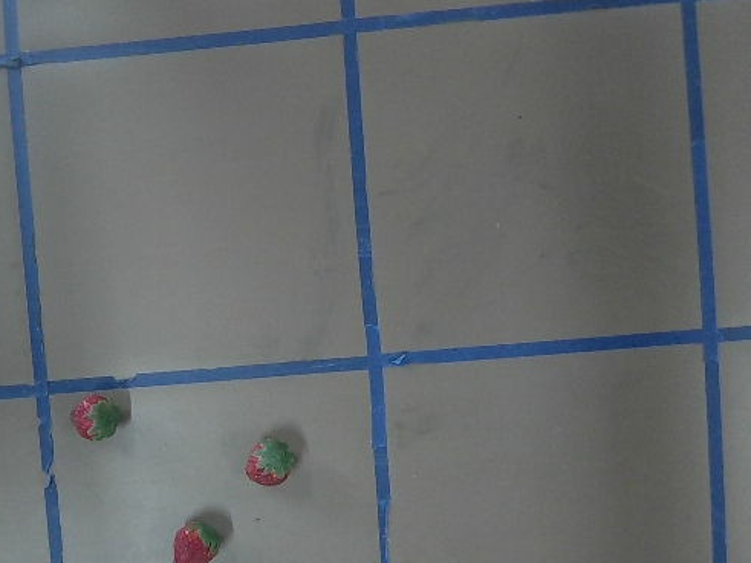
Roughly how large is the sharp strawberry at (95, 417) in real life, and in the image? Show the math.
Physical size ≈ 3.3 cm
Edge pixels: (80, 402), (113, 435)
Apparent size = √((113 - 80)² + (435 - 402)²) = 47 px
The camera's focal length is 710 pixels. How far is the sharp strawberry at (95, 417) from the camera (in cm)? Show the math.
Depth = focal length × physical size / apparent size = 710 × 3.3 / 47 = 49.9 cm
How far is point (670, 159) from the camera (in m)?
0.50
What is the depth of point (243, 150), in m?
0.51
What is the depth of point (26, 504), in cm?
52.5
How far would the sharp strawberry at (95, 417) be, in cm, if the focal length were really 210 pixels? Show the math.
Depth = focal length × physical size / apparent size = 210 × 3.3 / 47 = 14.7 cm
